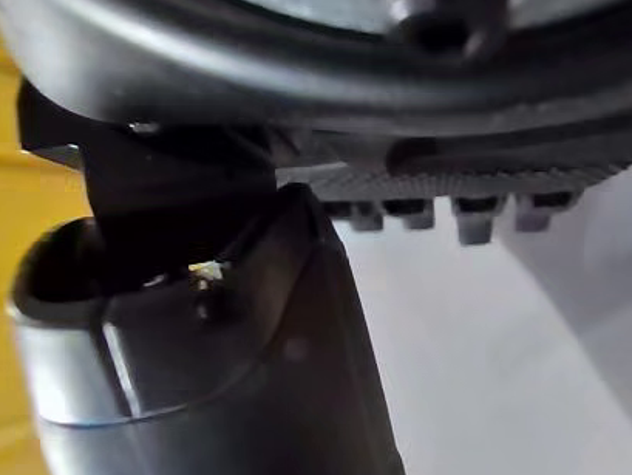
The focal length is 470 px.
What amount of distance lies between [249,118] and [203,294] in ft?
0.077

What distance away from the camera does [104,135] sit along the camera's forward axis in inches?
2.83

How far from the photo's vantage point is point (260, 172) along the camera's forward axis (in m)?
0.072

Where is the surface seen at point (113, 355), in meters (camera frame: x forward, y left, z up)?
(0.060, 0.024, -0.014)

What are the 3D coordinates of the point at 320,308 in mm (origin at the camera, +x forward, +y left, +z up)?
(69, -1, -11)

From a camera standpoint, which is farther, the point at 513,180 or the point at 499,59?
the point at 513,180

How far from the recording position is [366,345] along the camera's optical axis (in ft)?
0.256

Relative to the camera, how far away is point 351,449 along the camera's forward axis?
0.070 m

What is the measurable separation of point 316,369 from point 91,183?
0.131 feet

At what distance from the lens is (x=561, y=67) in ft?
0.175

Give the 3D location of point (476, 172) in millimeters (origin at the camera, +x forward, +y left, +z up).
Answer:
(74, -26, 11)

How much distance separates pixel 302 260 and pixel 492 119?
0.105 feet

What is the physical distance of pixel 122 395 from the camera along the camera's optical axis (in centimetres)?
6.1

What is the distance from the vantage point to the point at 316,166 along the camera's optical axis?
0.081m

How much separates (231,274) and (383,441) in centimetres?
4.1

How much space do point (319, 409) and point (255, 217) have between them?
0.095ft

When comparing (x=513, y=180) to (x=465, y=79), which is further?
(x=513, y=180)

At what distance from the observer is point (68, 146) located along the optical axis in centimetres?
7.2

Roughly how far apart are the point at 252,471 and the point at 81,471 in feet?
0.074

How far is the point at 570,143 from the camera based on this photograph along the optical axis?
65 millimetres
